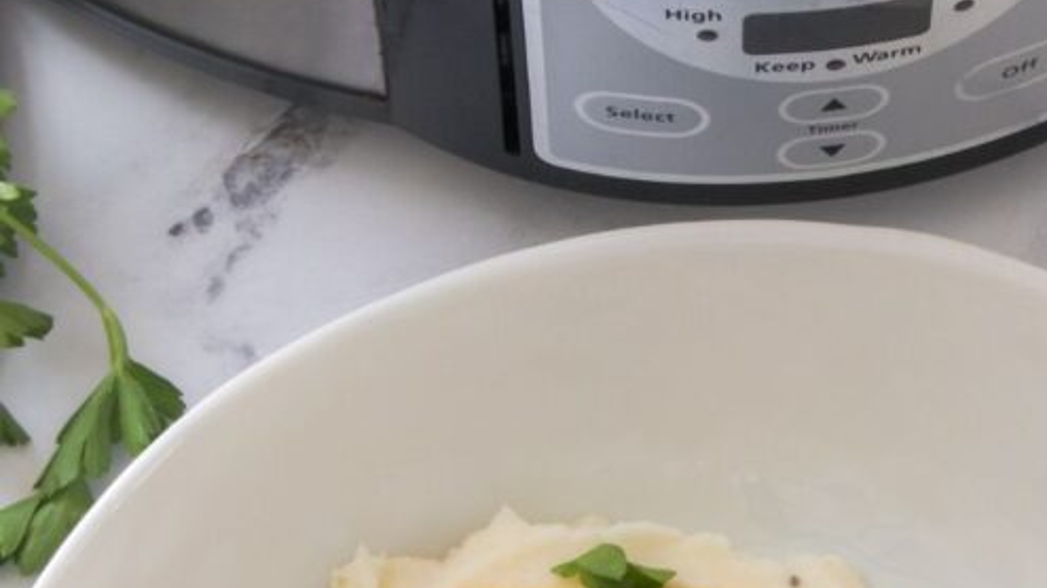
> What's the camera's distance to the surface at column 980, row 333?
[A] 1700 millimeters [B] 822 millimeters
B
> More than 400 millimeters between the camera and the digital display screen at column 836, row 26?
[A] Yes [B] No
A
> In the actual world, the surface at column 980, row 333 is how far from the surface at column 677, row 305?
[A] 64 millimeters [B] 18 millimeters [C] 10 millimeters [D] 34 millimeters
A
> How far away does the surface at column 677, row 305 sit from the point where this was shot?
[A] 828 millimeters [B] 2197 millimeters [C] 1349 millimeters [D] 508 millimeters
A
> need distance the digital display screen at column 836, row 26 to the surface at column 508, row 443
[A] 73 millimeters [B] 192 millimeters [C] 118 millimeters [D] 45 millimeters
C
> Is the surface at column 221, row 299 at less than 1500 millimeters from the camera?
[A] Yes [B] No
A
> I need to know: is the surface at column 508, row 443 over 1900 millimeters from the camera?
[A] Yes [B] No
B
